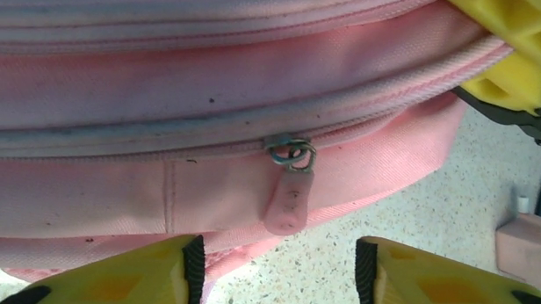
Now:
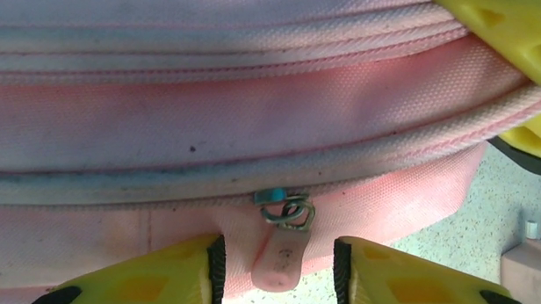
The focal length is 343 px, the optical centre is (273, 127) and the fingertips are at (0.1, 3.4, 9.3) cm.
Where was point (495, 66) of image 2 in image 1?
[459, 23]
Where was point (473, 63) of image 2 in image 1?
[441, 21]
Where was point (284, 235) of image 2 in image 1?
[291, 177]
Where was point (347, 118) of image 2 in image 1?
[338, 70]
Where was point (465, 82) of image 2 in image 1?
[434, 36]
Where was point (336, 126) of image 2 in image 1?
[330, 77]
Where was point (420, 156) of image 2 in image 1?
[401, 99]
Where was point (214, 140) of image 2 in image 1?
[229, 92]
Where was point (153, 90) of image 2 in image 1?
[177, 55]
